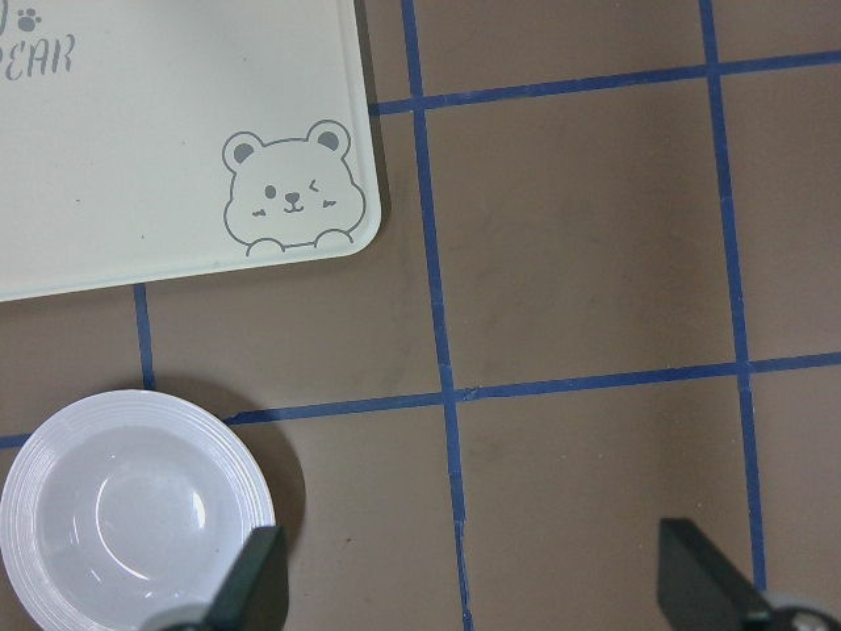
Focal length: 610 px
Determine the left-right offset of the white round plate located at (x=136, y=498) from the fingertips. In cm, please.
25.0 cm left
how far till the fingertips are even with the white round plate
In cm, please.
around 32.9 cm
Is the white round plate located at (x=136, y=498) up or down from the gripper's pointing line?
down
